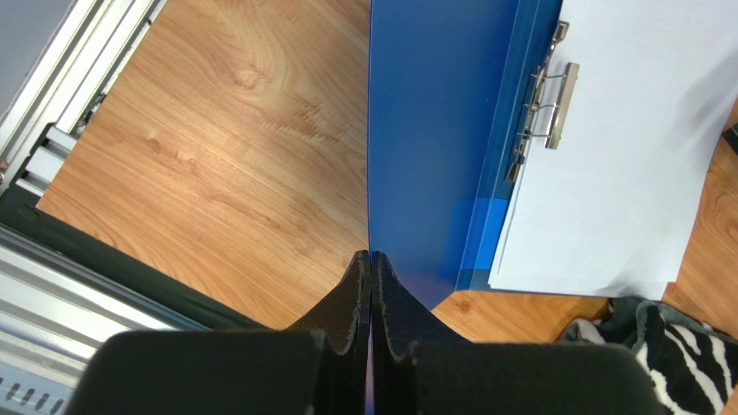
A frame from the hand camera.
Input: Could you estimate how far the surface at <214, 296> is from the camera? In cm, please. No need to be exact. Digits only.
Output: 32
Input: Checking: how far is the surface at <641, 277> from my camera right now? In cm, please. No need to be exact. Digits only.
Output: 41
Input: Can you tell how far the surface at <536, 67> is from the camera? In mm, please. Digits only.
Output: 317
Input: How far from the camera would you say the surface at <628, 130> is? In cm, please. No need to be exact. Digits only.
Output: 36
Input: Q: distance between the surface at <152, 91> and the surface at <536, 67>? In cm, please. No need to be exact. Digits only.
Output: 30
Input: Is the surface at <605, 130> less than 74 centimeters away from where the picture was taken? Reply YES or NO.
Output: YES
